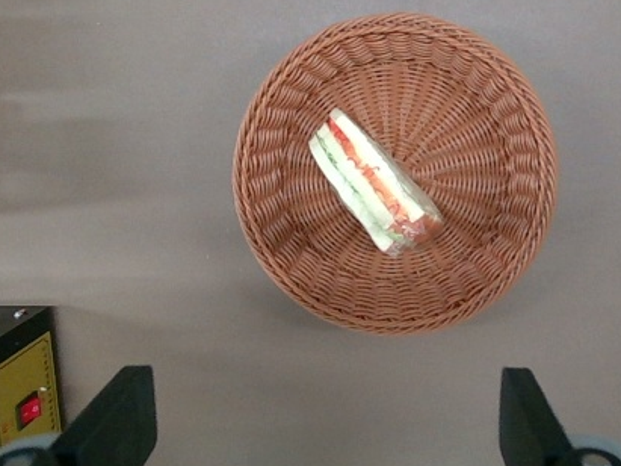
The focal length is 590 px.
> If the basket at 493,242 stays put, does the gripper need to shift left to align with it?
No
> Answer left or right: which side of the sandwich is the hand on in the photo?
Left
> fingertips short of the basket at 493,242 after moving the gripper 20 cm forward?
Yes
